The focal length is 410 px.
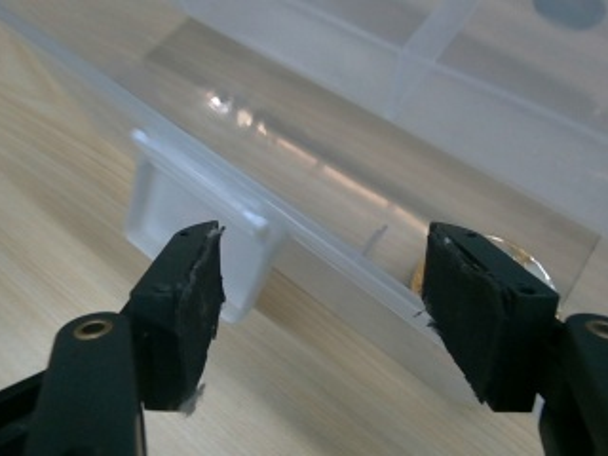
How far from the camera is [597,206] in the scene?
0.812 feet

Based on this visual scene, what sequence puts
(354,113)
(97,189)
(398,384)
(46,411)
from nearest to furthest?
(46,411) → (398,384) → (97,189) → (354,113)

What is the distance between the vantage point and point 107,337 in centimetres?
6.3

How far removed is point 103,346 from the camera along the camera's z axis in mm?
61

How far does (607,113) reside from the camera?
0.272 meters

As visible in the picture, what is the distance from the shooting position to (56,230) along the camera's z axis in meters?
0.239

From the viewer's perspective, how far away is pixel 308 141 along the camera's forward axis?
10.35 inches

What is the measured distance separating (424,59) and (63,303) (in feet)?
0.905

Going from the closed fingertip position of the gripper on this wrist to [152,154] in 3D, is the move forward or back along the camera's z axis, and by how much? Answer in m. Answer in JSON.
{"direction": "forward", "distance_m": 0.033}

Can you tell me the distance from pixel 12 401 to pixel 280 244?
9.2 centimetres

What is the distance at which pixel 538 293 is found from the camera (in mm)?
71

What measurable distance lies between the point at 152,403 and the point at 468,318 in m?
0.062

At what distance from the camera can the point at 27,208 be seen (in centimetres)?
24.4

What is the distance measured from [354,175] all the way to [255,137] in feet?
0.222

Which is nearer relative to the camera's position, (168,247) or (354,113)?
(168,247)

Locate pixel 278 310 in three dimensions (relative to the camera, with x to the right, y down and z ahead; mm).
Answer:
(-14, 45, 223)

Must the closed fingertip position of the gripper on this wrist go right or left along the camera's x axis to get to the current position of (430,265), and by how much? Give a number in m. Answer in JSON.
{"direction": "right", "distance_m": 0.025}

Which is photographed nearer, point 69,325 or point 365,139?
point 69,325

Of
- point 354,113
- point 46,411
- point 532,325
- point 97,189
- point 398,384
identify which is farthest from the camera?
point 354,113

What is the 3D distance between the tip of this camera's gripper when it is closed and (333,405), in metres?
0.125

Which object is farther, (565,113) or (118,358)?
(565,113)

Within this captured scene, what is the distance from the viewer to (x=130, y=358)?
59 millimetres

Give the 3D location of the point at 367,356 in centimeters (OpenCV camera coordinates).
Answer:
(3.3, 6.6, 21.5)

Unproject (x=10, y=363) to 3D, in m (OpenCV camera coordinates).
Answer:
(-0.156, 0.072, 0.211)

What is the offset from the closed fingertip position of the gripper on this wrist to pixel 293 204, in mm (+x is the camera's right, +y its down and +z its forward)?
(-11, -21, 134)

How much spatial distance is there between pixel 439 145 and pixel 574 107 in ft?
0.312

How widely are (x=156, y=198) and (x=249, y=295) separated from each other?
0.054 m
